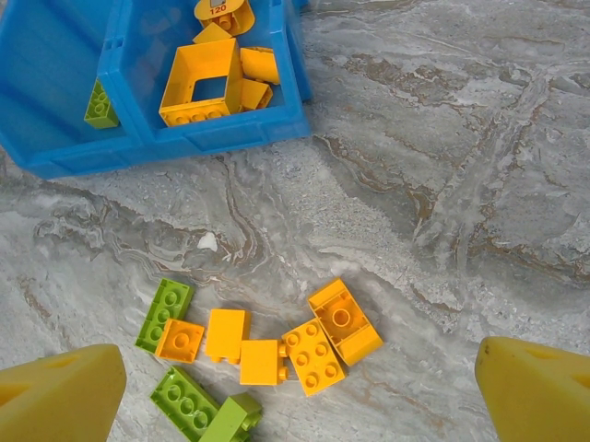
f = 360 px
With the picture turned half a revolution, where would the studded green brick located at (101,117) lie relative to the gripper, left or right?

right

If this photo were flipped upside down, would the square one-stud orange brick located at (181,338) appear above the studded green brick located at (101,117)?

yes

